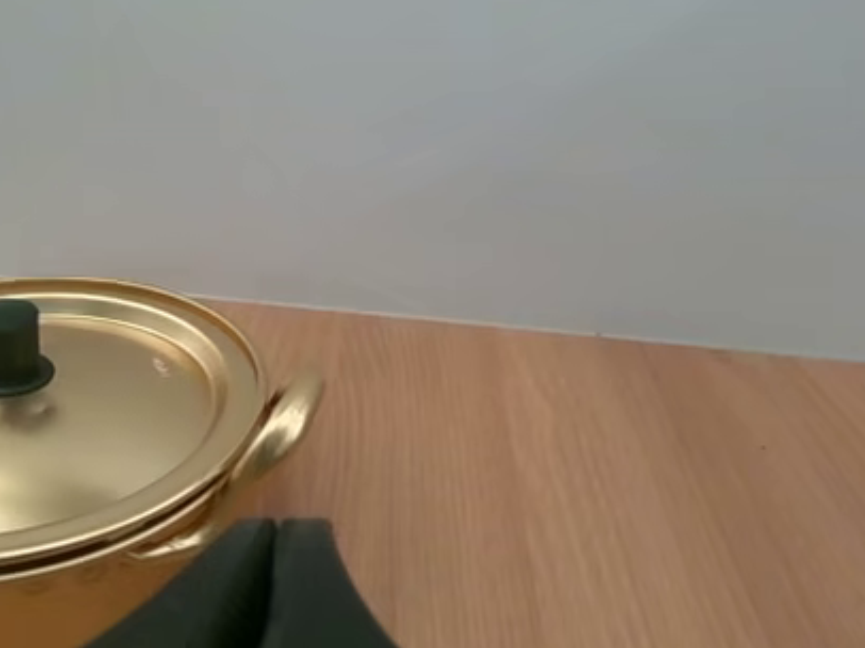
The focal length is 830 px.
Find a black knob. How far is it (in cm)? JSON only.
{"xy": [3, 325], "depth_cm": 26.2}
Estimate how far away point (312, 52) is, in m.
0.429
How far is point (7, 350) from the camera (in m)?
0.263
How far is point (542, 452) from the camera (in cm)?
39.3
